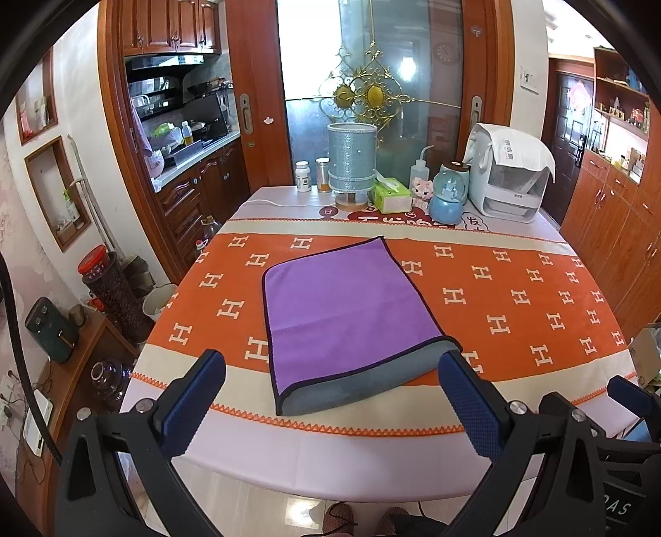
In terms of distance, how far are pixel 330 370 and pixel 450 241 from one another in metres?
0.462

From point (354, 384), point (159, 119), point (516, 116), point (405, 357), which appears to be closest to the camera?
point (354, 384)

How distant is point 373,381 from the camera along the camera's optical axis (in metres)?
0.345

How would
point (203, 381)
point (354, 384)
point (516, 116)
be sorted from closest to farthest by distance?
point (203, 381) → point (354, 384) → point (516, 116)

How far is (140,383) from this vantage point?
0.344 metres

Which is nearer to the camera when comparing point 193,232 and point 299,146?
point 299,146

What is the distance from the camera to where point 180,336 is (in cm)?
42.5

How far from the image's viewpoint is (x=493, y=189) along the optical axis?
0.625 meters

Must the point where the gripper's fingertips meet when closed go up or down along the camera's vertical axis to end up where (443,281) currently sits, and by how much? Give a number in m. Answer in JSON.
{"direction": "up", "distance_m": 0.033}

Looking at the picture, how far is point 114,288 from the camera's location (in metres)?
1.004

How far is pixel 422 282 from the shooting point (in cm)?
50.3

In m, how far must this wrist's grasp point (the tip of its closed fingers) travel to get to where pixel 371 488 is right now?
0.263

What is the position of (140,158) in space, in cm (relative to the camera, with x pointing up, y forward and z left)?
(60.8, 90.1, 94.2)

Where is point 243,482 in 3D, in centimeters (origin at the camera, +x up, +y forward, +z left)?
(-28.1, 25.5, 11.8)

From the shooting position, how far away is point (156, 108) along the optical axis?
1394 mm

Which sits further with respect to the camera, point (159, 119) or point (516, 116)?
point (159, 119)

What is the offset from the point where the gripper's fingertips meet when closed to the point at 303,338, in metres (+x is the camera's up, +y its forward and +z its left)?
(-0.063, 0.284, 0.042)

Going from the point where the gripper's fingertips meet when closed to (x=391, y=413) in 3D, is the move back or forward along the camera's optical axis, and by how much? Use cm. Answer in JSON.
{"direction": "forward", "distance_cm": 18.7}

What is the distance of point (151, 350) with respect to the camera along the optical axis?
0.398 metres

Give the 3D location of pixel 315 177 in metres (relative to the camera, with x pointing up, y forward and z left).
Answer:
(0.375, 0.873, 0.050)

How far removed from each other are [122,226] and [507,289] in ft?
5.826

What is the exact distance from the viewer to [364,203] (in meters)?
0.734

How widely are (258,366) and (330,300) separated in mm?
179

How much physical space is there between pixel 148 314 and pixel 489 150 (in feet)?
5.881

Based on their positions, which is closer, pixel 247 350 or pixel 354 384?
pixel 354 384

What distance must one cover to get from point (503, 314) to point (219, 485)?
1.924ft

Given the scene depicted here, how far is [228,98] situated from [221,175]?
0.923 meters
